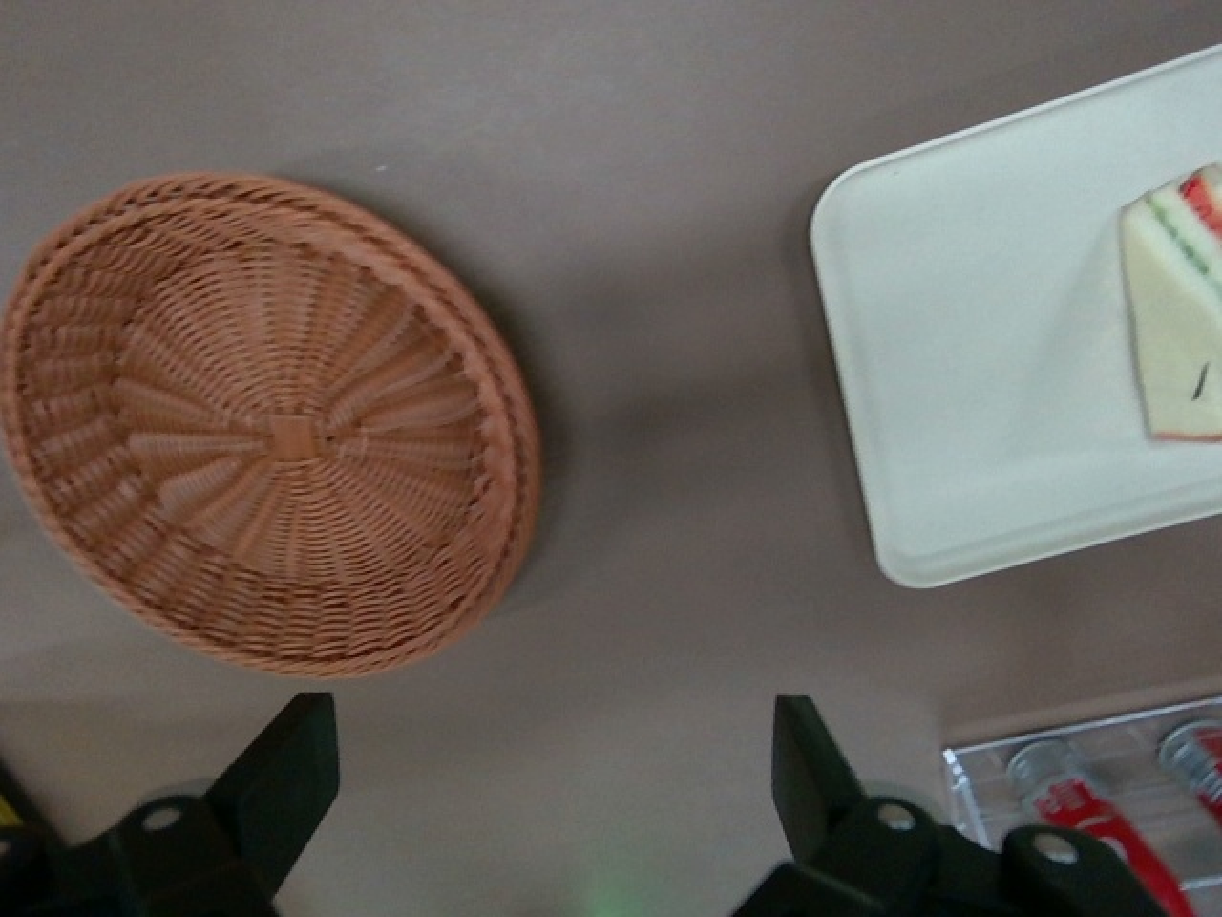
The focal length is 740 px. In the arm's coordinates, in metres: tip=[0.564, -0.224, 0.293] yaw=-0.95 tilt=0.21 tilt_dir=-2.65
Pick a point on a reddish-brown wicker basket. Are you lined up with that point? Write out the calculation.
Reddish-brown wicker basket: pixel (268, 430)
Where the gripper would land: (604, 375)
Offset right in the image ~ -0.200 m
Offset up in the image ~ -0.028 m
Image right, in the arm's axes = (cos(yaw), sin(yaw)) = (cos(-0.95), sin(-0.95)) = (0.582, -0.813)
Image up, in the arm's axes = (-sin(yaw), cos(yaw)) = (0.813, 0.582)
Move = offset right * image right + offset up * image up = -0.200 * (0.582, -0.813) + (-0.028) * (0.813, 0.582) = (-0.139, 0.146) m
New position = tip + move = (0.564, -0.224) + (-0.139, 0.146) = (0.425, -0.078) m
Length of the move = sqrt((-0.139)**2 + 0.146**2) = 0.202 m
Lined up (within 0.02 m)? 0.202 >= 0.02, so no
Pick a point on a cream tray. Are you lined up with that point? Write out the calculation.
Cream tray: pixel (955, 344)
Where the gripper would land: (604, 375)
Offset right in the image ~ 0.201 m
Offset up in the image ~ 0.017 m
Image right, in the arm's axes = (cos(yaw), sin(yaw)) = (cos(-0.95), sin(-0.95)) = (0.582, -0.813)
Image up, in the arm's axes = (-sin(yaw), cos(yaw)) = (0.813, 0.582)
Move = offset right * image right + offset up * image up = 0.201 * (0.582, -0.813) + 0.017 * (0.813, 0.582) = (0.131, -0.154) m
New position = tip + move = (0.564, -0.224) + (0.131, -0.154) = (0.695, -0.378) m
Length of the move = sqrt(0.131**2 + (-0.154)**2) = 0.202 m
Lined up (within 0.02 m)? 0.202 >= 0.02, so no
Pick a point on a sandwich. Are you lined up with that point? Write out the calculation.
Sandwich: pixel (1179, 312)
Where the gripper would land: (604, 375)
Offset right in the image ~ 0.322 m
Offset up in the image ~ 0.036 m
Image right, in the arm's axes = (cos(yaw), sin(yaw)) = (cos(-0.95), sin(-0.95)) = (0.582, -0.813)
Image up, in the arm's axes = (-sin(yaw), cos(yaw)) = (0.813, 0.582)
Move = offset right * image right + offset up * image up = 0.322 * (0.582, -0.813) + 0.036 * (0.813, 0.582) = (0.217, -0.241) m
New position = tip + move = (0.564, -0.224) + (0.217, -0.241) = (0.781, -0.465) m
Length of the move = sqrt(0.217**2 + (-0.241)**2) = 0.324 m
Lined up (within 0.02 m)? 0.324 >= 0.02, so no
